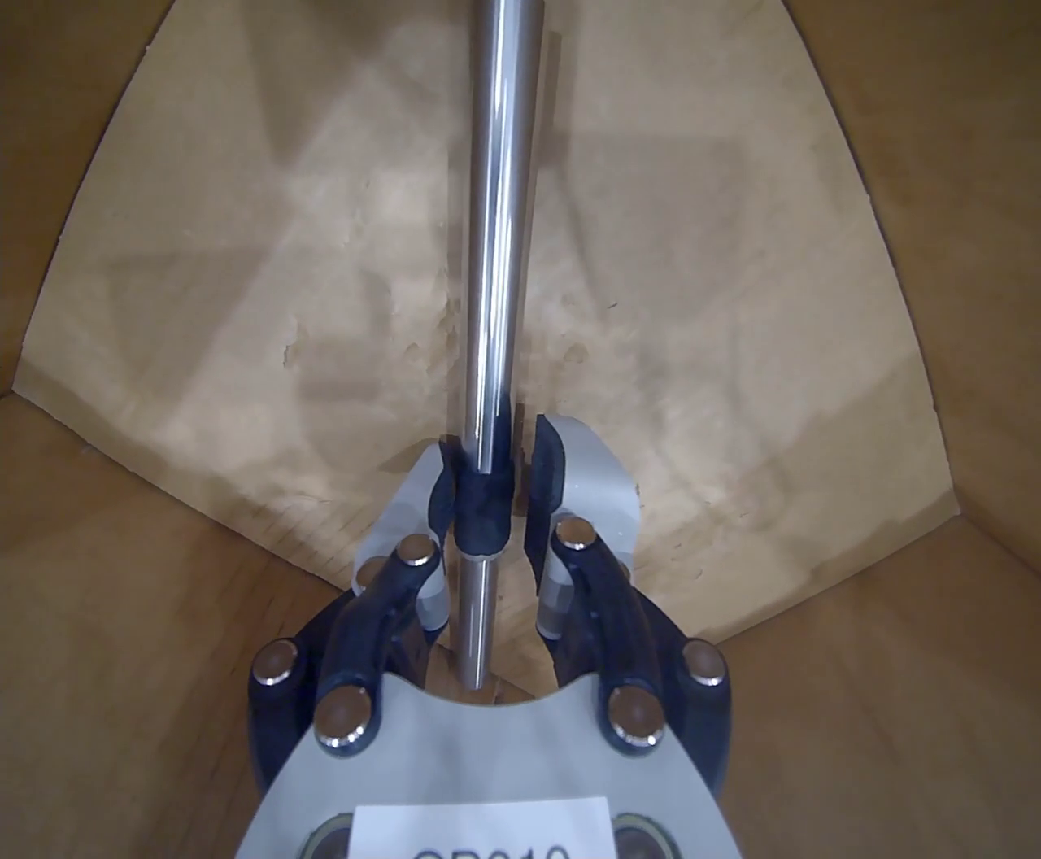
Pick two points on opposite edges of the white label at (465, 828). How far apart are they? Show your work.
Physical size ≈ 3.2 cm
Opposite edges: (351, 828), (611, 828)
Size in pixels = 611 - 351 = 260 px
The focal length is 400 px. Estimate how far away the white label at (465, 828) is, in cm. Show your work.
Depth = focal length × physical size / size in pixels = 400 × 3.2 / 260 = 4.9 cm
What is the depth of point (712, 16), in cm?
7.8
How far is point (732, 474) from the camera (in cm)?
14.1
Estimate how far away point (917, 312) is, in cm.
10.7
